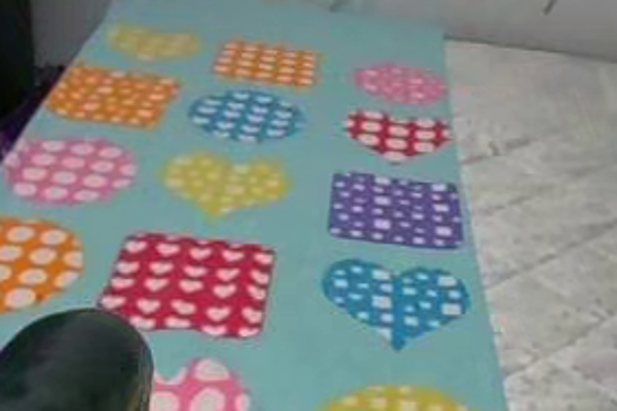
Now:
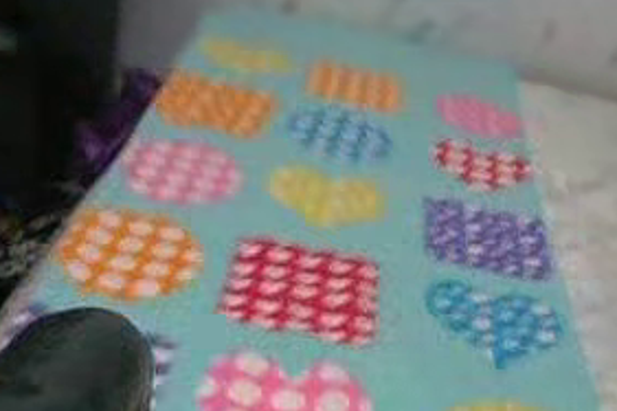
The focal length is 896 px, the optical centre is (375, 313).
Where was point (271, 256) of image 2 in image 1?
[158, 251]
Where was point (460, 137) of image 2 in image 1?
[376, 106]
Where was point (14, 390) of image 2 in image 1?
on the gripper
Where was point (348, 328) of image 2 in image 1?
[233, 320]
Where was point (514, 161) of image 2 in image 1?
[433, 126]
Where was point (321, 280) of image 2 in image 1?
[209, 272]
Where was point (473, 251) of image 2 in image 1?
[378, 226]
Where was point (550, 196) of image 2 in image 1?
[470, 159]
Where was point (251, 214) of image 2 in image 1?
[141, 208]
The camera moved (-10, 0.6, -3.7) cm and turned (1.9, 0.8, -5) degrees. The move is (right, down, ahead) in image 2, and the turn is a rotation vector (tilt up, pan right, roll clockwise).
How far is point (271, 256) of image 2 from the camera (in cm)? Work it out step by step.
Same point in image 1: (158, 251)
Lens distortion: small
With the camera's turn undone = (158, 251) rotated by (-1.9, -0.8, 5) degrees = (150, 261)
Parallax in x = 150 - 271 = -121 px
Pixels from centre = 150 - 375 = -225 px
Depth = (focal length · move right - pixels from centre · move ahead) / parallax = (896 · (-10) - (-225) · (-3.7)) / (-121) = (-8960 - 832.5) / (-121) = -9792.5 / (-121) = 80.9 cm
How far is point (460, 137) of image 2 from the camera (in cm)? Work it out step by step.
Same point in image 1: (376, 106)
Lens distortion: small
With the camera's turn undone = (376, 106) rotated by (-1.9, -0.8, 5) degrees = (380, 137)
Parallax in x = 380 - 460 = -80 px
Pixels from centre = 380 - 375 = 5 px
Depth = (focal length · move right - pixels from centre · move ahead) / parallax = (896 · (-10) - 5 · (-3.7)) / (-80) = (-8960 - (-18.5)) / (-80) = -8941.5 / (-80) = 111.8 cm
